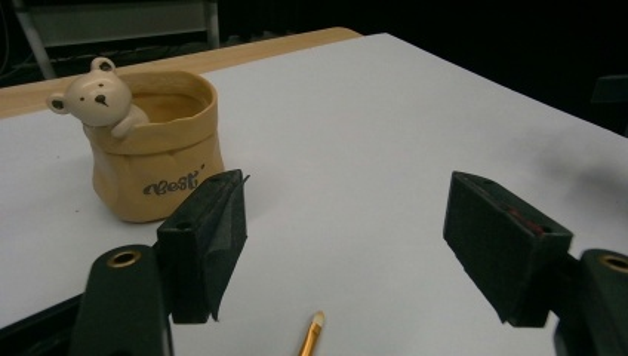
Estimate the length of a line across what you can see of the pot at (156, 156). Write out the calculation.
Physical span ≈ 8.8 cm
Opposite edges: (94, 167), (204, 79)
Apparent span = √((204 − 94)² + (167 − 79)²) = 141 px
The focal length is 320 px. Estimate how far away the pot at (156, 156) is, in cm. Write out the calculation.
Distance from the camera = focal length × physical span ÷ apparent span = 320 × 8.8 ÷ 141 = 20.0 cm
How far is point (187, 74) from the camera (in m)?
0.22
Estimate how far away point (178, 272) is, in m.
0.07
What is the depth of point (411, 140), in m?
0.34
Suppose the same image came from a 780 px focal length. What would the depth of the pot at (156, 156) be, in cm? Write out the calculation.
Distance from the camera = focal length × physical span ÷ apparent span = 780 × 8.8 ÷ 141 = 48.7 cm
